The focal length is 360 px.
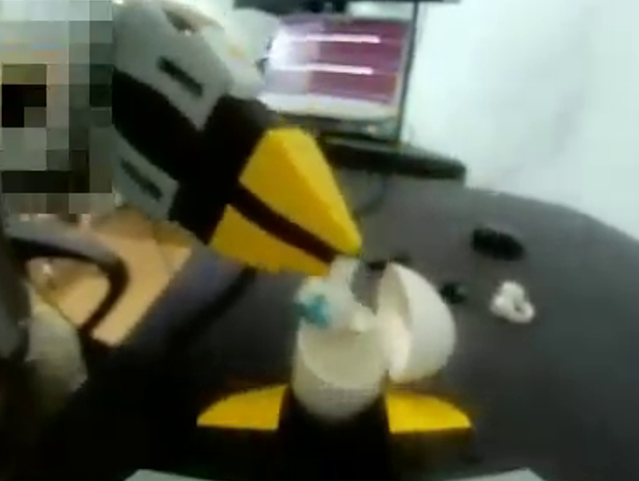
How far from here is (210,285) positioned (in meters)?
0.208

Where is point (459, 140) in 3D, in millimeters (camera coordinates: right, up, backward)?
(592, 422, -1431)

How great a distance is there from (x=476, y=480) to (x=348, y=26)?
0.893 m

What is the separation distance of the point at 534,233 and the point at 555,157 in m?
0.548

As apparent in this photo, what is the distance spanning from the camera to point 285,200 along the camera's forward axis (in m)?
0.149

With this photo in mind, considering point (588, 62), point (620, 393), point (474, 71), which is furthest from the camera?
point (474, 71)

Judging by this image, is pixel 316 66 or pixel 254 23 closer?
pixel 316 66

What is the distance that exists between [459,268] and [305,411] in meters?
0.215

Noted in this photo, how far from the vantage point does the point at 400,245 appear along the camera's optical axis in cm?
31.6

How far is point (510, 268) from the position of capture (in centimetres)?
29.3

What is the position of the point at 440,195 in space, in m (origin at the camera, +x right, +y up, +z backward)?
(0.204, 0.075, -0.592)

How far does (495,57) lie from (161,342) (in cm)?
138.9

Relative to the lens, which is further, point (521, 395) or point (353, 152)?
point (353, 152)

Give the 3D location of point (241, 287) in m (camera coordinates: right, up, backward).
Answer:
(-0.046, -0.028, -0.212)

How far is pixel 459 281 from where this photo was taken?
10.00 inches

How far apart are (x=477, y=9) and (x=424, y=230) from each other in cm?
137.9

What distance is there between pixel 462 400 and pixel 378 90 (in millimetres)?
721

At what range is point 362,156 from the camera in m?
1.302

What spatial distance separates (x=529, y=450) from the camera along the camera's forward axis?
0.105 m

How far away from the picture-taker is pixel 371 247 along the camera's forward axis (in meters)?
0.303

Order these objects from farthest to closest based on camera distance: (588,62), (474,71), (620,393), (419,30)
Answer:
(419,30) > (474,71) > (588,62) > (620,393)

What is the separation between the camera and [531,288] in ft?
0.830

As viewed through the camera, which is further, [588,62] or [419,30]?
[419,30]
